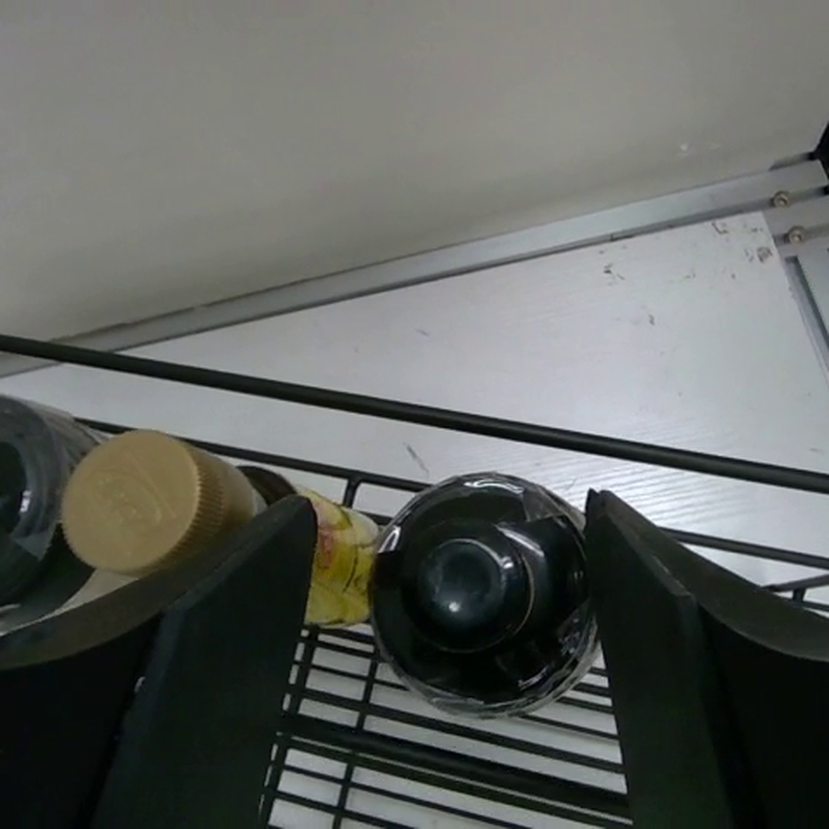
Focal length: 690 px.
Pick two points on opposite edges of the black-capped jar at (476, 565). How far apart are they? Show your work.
Actual size ~ 5.6 cm
Opposite edges: (466, 477), (494, 715)
Apparent size = sqrt((494 - 466)**2 + (715 - 477)**2) = 240 px
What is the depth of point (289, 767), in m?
0.38
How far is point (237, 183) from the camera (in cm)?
39.2
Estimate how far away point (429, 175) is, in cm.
42.2
